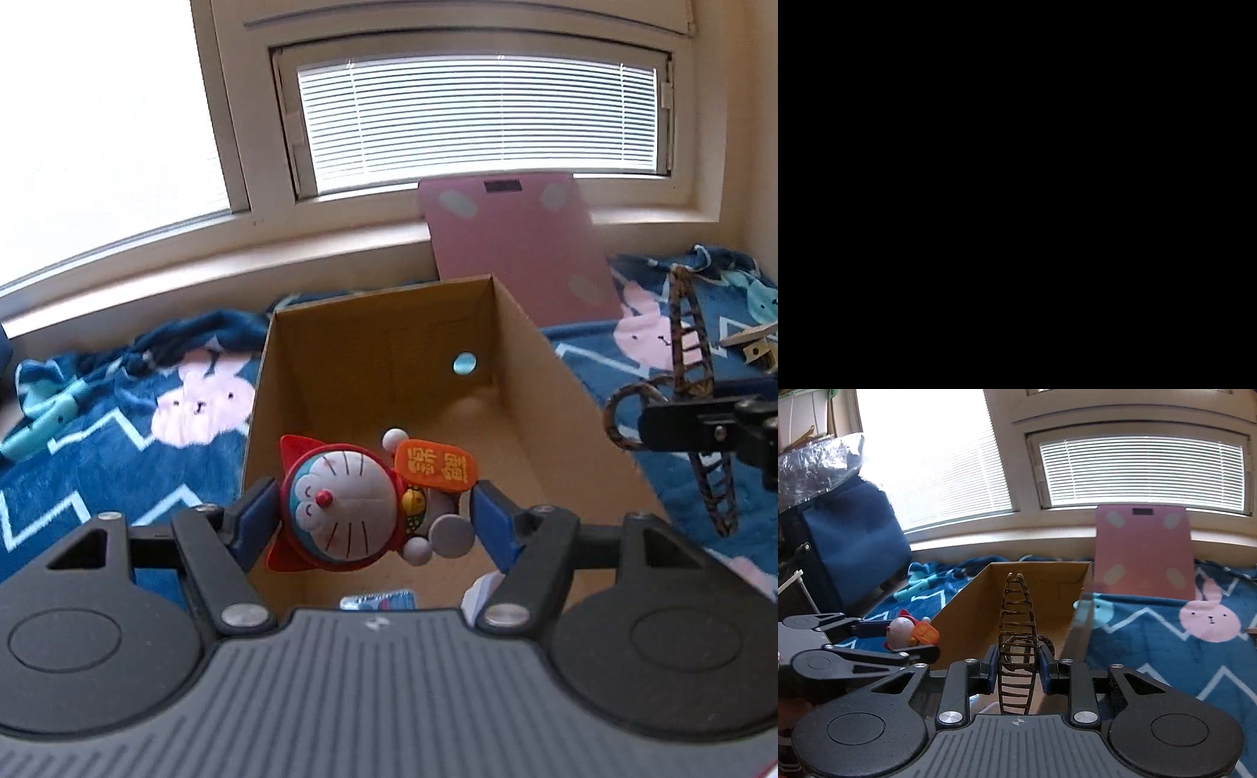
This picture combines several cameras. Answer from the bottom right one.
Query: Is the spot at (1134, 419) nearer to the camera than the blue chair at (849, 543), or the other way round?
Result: The spot at (1134, 419).
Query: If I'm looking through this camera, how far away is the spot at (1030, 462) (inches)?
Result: 25.0 in.
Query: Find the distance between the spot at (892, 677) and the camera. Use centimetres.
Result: 7.4 cm.
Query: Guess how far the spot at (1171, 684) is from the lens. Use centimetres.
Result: 27.3 cm.
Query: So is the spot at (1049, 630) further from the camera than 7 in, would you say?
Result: Yes.
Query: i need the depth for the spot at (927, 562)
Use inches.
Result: 33.5 in.
